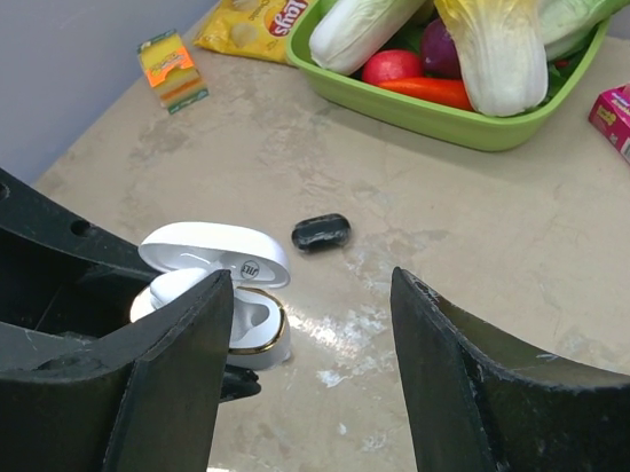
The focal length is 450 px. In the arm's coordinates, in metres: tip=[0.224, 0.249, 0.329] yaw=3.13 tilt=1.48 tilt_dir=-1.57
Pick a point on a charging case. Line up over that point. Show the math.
Charging case: pixel (196, 246)
Going straight down, the gripper lands at: (390, 437)
Offset right in the picture ≈ -0.033 m
Offset up in the picture ≈ 0.007 m
Picture right, in the arm's axes = (cos(yaw), sin(yaw)) = (cos(3.13), sin(3.13)) = (-1.000, 0.012)
Picture up, in the arm's axes = (-sin(yaw), cos(yaw)) = (-0.012, -1.000)
Move = offset right × picture right + offset up × picture up = -0.033 × (-1.000, 0.012) + 0.007 × (-0.012, -1.000) = (0.033, -0.007) m
New position = tip + move = (0.224, 0.249) + (0.033, -0.007) = (0.257, 0.242) m
Length of the move = √(0.033² + (-0.007)²) = 0.034 m
Lined up before the move (within 0.02 m)? 0.034 ≥ 0.02, so no
